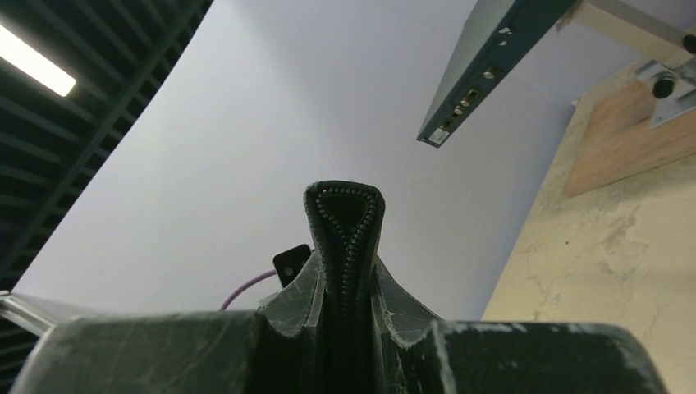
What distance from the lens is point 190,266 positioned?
0.784m

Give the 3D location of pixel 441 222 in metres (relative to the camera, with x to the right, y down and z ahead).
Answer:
(0.203, 0.049, 0.832)

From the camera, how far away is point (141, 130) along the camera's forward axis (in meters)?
0.811

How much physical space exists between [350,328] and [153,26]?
135.65 inches

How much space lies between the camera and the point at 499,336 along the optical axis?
1.26 inches

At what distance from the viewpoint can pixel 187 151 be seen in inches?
31.96

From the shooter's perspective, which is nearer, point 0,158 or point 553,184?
point 553,184

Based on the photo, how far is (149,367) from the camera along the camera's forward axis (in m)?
0.030

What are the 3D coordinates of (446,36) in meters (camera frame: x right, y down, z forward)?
(0.227, -0.411, 0.881)

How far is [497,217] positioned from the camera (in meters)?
0.841

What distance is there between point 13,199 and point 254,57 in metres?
2.815

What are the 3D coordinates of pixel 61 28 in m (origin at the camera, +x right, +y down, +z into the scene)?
(-1.933, -1.146, 2.326)

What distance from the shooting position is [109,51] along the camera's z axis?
2.670 meters

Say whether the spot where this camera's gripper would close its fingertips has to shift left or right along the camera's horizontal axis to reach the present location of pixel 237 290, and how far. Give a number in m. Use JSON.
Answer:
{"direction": "left", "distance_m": 0.249}

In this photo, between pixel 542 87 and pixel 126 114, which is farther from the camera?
pixel 126 114

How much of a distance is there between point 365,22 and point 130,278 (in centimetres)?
80.8

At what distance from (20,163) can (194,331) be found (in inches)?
135.32

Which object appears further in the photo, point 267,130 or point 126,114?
point 126,114

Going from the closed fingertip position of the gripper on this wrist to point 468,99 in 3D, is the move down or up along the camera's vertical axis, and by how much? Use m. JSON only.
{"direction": "up", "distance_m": 0.158}

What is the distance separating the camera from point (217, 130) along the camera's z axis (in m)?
0.822

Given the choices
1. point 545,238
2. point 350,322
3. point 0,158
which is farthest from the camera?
point 0,158

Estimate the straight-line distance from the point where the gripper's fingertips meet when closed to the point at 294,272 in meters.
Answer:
0.230

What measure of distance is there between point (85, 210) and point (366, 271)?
91.3 cm

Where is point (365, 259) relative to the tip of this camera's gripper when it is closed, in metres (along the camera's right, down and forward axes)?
(0.005, -0.010, -0.050)

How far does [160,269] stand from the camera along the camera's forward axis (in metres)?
0.780

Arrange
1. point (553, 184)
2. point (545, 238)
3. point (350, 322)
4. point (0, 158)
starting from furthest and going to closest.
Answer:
1. point (0, 158)
2. point (553, 184)
3. point (545, 238)
4. point (350, 322)

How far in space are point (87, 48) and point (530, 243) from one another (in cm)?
311.4
